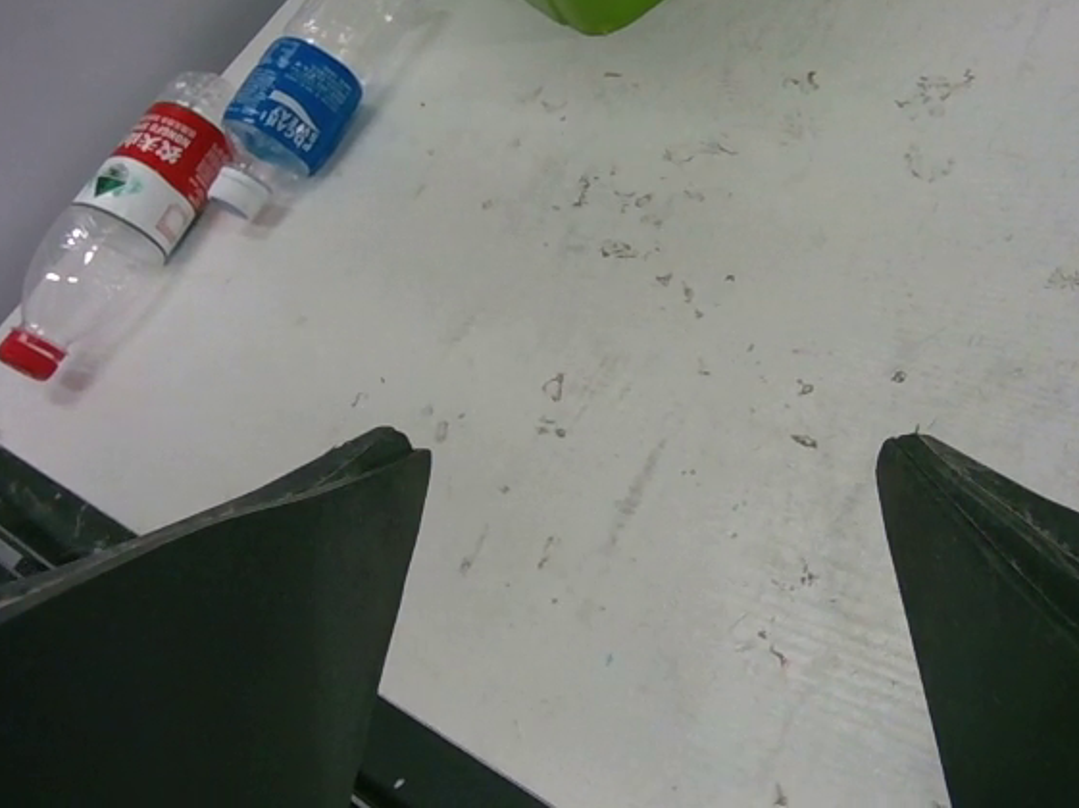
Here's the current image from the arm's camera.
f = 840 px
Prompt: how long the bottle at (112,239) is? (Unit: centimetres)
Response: 23.0 cm

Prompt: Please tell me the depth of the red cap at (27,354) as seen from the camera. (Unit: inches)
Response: 19.4 in

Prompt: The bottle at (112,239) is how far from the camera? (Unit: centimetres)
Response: 51.9 cm

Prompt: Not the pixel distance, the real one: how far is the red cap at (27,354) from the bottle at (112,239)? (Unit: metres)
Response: 0.084 m

